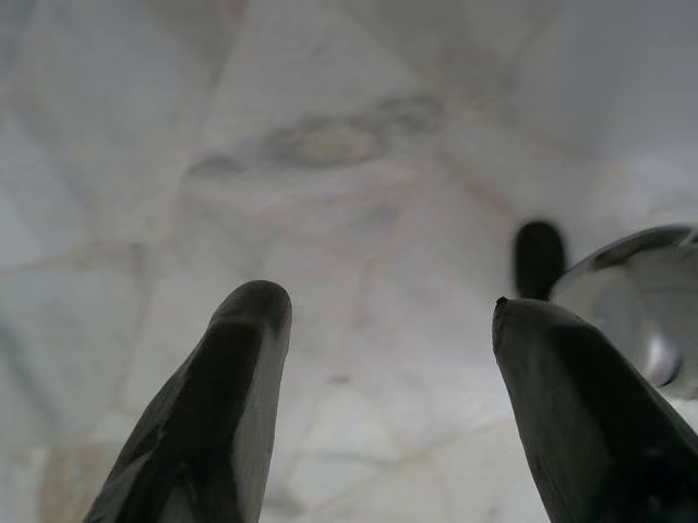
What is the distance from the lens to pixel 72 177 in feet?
2.684

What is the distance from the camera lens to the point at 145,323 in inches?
30.86

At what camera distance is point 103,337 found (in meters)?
0.805

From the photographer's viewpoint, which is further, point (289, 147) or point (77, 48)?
point (77, 48)

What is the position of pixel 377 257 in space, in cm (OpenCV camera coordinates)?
(3.7, -0.2, 65.1)

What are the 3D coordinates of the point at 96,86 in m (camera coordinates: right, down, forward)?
(-0.478, -0.322, 0.822)

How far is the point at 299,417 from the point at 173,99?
58.6 cm

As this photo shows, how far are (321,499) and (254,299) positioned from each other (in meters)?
0.734

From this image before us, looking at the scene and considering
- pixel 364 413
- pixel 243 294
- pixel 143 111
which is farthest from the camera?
pixel 143 111

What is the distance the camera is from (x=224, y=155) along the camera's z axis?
0.703 metres

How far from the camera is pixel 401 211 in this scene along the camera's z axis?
63.9 cm

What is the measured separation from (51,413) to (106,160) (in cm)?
48.7

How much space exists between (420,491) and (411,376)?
18.8 centimetres

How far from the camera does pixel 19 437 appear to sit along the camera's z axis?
844 mm

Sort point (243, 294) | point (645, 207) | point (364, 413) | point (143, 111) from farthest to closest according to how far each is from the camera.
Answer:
point (143, 111) > point (364, 413) > point (645, 207) > point (243, 294)

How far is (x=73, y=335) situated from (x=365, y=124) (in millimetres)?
655

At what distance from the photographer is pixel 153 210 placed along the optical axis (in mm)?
772

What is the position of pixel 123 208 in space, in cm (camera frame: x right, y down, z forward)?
(-41.1, -9.0, 79.3)

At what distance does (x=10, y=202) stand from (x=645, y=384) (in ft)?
3.391

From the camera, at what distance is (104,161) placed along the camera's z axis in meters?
0.809

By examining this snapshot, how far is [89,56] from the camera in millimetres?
825

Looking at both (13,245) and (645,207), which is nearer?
(645,207)

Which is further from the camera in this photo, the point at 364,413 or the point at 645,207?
the point at 364,413
